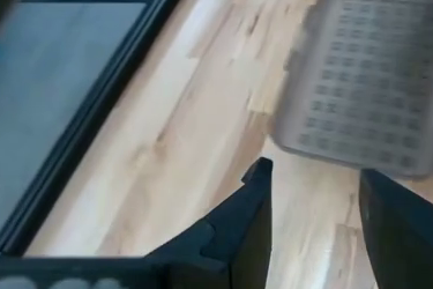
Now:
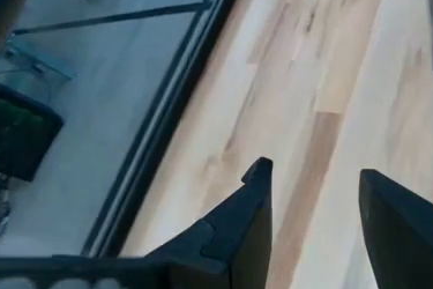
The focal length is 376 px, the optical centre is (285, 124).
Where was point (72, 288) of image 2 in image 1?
on the gripper
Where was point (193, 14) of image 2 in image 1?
[143, 5]
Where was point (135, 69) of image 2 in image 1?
[74, 55]
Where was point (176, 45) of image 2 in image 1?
[121, 35]
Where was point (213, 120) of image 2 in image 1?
[147, 110]
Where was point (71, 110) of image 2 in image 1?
out of view
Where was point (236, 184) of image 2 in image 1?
[164, 175]
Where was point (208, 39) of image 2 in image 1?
[151, 30]
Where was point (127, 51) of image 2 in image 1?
[67, 35]
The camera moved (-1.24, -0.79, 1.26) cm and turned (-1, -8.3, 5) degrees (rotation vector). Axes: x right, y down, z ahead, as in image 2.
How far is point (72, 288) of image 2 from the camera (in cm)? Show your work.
In image 1: it moves with the camera, so can't triangulate
Depth by eye ≈ 3.5 cm
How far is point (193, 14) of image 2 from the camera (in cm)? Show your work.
In image 1: (143, 5)
Lens distortion: small
With the camera's turn undone = (143, 5) rotated by (1, 8.3, -5) degrees = (192, 13)
Shift in x = 192 - 193 = -1 px, too small to triangulate
Depth by eye ≈ 227.1 cm
